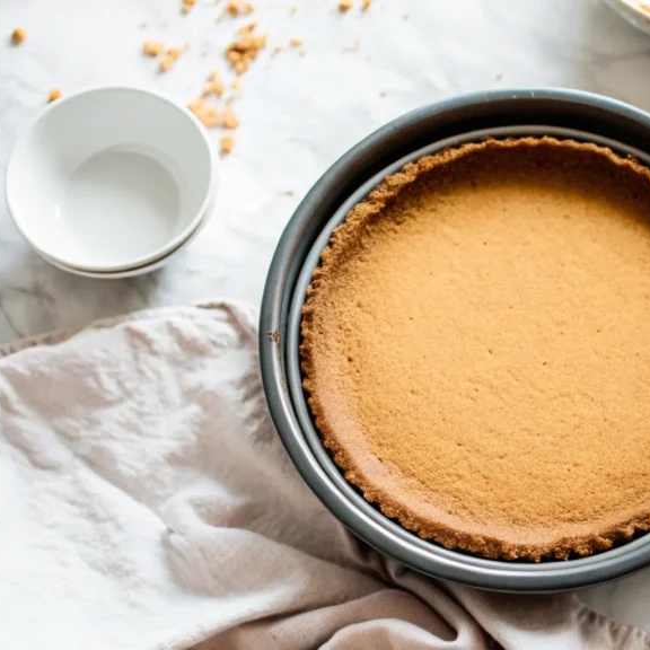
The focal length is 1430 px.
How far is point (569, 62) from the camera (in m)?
0.731
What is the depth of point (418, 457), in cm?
66.2
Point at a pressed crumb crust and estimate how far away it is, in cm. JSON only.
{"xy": [529, 350], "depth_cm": 67.2}
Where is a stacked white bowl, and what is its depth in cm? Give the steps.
Position in the image: (111, 181)
Edge pixels: (9, 205), (214, 155)
Apparent span = √((214 - 9)² + (205 - 155)²) = 211 px
Physical span ≈ 10.4 cm
Distance from the camera = focal length × physical span / apparent span = 1430 × 10.4 / 211 = 70.5 cm
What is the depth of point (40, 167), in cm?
69.1
